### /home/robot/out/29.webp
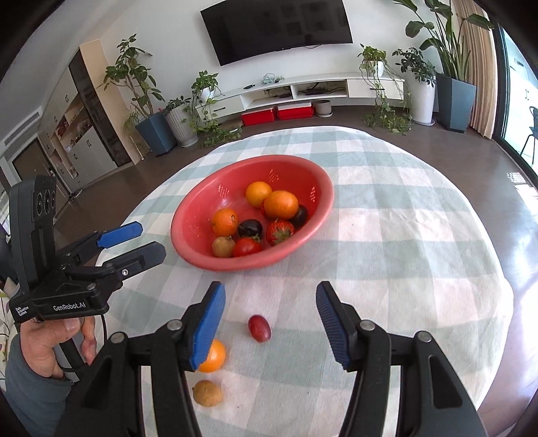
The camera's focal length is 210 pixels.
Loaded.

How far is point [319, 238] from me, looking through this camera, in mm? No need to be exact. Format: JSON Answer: {"value_mm": 239}
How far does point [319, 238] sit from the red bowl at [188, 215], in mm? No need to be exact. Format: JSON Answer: {"value_mm": 169}
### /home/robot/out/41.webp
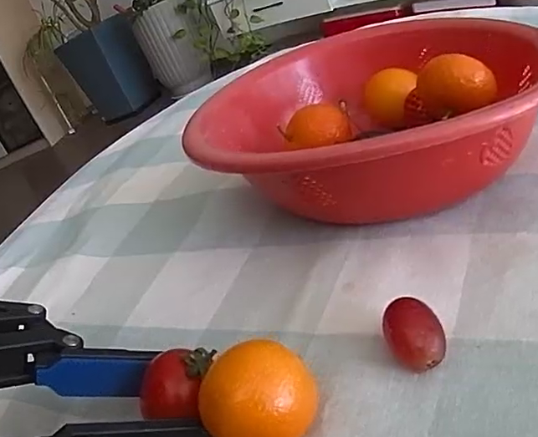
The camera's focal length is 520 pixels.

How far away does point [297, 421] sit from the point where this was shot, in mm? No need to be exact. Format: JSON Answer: {"value_mm": 143}
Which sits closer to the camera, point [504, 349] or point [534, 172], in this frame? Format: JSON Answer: {"value": "point [504, 349]"}
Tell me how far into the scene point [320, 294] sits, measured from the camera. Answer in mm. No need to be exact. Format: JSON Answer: {"value_mm": 210}
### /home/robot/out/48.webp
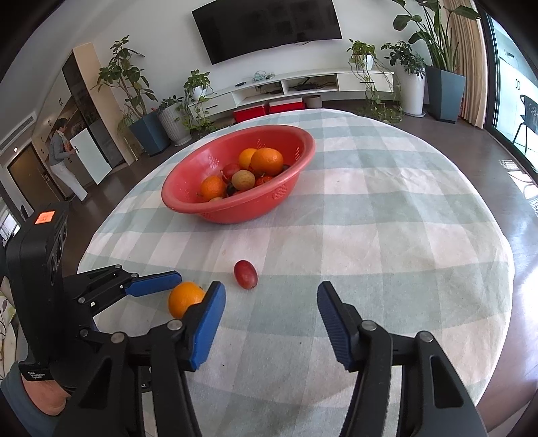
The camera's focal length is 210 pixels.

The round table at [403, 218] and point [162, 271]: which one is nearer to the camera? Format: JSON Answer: {"value": "round table at [403, 218]"}
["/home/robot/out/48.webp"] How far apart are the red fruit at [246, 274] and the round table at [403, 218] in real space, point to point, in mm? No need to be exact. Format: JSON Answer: {"value_mm": 166}
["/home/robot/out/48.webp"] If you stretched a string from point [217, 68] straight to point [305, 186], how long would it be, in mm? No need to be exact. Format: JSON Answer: {"value_mm": 2281}
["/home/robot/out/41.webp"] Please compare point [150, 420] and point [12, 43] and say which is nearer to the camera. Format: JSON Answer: {"value": "point [150, 420]"}
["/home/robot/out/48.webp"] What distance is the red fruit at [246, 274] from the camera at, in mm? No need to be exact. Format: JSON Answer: {"value_mm": 174}
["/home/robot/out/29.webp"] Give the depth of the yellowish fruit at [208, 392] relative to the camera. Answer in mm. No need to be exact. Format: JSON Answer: {"value_mm": 132}
